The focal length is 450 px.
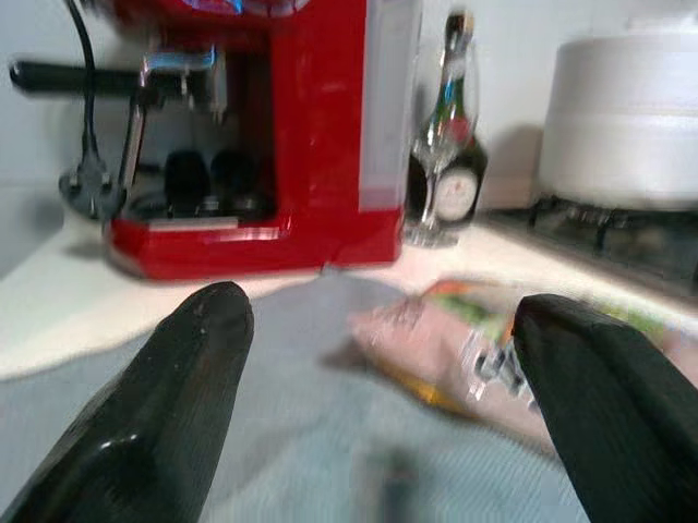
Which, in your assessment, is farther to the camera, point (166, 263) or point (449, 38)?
point (449, 38)

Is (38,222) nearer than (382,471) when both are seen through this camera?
No

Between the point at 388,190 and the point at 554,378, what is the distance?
1.061 ft

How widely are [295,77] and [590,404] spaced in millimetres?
323

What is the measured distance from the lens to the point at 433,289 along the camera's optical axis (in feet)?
0.850

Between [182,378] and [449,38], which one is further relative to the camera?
[449,38]

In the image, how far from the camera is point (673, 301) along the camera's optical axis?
0.349 metres

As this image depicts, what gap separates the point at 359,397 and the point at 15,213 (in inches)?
19.28

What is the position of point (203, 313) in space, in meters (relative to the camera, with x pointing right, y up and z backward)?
(-0.028, -0.009, -0.082)

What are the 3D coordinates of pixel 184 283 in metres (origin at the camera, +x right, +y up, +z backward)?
(-0.136, -0.017, -0.354)

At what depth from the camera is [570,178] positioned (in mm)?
506

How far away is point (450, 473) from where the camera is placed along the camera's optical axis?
0.531 feet

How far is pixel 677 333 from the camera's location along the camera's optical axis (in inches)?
8.62

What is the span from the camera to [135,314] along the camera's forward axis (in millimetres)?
298

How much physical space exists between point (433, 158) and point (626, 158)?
0.202 m

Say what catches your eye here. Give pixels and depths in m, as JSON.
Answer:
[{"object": "packet", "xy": [491, 349], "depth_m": 0.209}]

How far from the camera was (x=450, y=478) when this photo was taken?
0.524ft

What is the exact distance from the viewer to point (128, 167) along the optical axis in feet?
1.103
